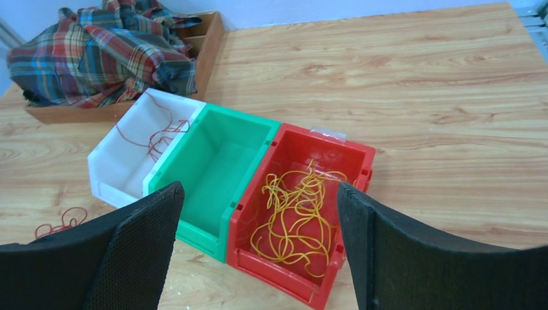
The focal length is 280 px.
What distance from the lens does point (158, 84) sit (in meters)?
0.46

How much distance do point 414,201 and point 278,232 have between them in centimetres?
17.9

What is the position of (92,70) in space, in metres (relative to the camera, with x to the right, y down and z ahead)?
(-0.284, -0.131, 0.437)

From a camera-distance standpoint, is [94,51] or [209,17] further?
[209,17]

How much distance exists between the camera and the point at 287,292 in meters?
0.29

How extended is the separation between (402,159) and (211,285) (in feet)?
1.00

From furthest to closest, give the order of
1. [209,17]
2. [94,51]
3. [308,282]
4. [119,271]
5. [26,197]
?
[209,17] > [26,197] > [94,51] > [308,282] > [119,271]

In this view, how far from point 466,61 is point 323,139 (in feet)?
1.07

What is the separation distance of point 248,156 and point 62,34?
347 mm

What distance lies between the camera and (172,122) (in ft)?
1.53

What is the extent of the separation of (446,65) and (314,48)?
235 mm

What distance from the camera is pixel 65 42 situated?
423mm

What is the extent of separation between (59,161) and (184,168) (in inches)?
11.79

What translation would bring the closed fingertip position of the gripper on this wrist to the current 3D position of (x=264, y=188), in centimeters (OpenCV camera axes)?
(-0.2, 2.2, 18.5)

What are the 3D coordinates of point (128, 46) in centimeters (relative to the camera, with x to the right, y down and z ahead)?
(-21.5, -16.1, 41.7)

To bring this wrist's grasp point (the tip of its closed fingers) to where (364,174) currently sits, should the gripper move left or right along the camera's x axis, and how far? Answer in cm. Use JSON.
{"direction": "right", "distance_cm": 11.0}

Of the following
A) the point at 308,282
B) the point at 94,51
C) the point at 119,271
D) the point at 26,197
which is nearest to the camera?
the point at 119,271

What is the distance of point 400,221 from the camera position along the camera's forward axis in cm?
9.1

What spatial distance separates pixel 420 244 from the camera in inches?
2.69

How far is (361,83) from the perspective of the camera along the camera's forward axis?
0.48m

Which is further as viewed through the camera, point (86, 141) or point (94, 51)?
point (86, 141)

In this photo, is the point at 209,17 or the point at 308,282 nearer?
the point at 308,282

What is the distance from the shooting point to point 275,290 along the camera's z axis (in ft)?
1.07

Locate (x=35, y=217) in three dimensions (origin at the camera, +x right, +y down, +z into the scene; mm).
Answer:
(-384, 105, 448)

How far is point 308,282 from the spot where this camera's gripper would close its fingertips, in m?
0.18

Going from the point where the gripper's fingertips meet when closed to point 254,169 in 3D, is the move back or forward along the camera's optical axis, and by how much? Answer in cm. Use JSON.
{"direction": "forward", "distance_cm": 18.0}

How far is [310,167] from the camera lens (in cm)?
39.3
